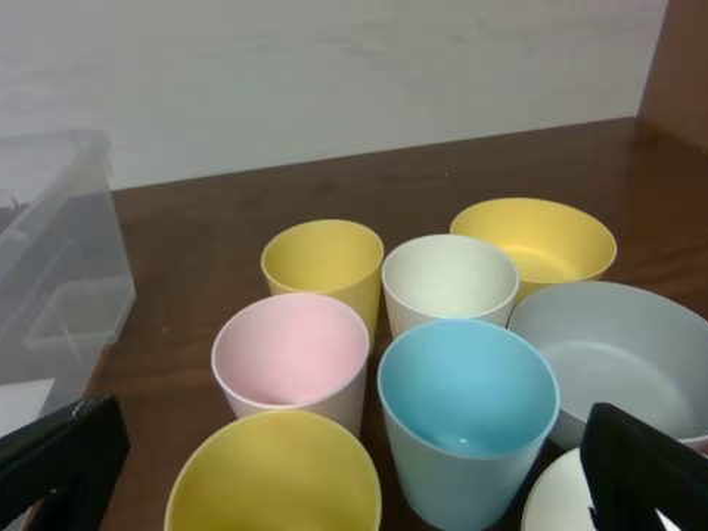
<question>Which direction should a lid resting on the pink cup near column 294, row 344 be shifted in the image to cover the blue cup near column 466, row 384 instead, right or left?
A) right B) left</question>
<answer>A</answer>
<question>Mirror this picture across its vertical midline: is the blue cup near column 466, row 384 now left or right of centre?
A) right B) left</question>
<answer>B</answer>
